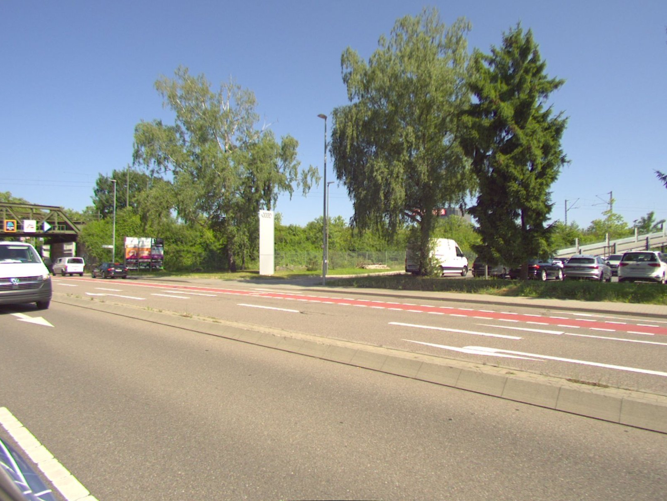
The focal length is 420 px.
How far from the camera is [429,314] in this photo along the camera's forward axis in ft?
39.3

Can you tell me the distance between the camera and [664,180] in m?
16.8

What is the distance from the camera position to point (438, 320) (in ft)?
34.5

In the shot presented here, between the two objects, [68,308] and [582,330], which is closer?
[582,330]

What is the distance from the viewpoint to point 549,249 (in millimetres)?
18220

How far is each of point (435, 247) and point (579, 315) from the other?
12444 millimetres

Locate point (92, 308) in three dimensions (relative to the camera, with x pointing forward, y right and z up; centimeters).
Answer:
(1163, -667, -156)

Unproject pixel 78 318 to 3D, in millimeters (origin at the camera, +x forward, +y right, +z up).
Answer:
(9962, -6033, -1575)

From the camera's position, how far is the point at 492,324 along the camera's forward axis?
9948 millimetres

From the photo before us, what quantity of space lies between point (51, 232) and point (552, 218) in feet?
194

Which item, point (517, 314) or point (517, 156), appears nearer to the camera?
point (517, 314)

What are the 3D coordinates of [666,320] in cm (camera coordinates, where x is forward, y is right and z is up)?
(1189, 963, -196)

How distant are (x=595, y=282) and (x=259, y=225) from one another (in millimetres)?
29076

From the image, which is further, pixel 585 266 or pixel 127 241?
pixel 127 241

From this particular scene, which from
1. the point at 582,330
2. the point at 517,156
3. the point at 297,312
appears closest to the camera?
the point at 582,330

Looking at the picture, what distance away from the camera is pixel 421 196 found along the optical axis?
882 inches

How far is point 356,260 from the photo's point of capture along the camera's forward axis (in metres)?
56.1

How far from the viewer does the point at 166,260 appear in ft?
167

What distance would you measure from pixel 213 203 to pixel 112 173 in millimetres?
45115

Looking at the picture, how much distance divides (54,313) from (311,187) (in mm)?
29148

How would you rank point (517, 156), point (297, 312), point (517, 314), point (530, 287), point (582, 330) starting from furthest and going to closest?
point (530, 287) > point (517, 156) > point (517, 314) > point (297, 312) > point (582, 330)

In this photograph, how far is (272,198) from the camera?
4275cm

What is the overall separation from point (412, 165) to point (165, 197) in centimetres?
2087
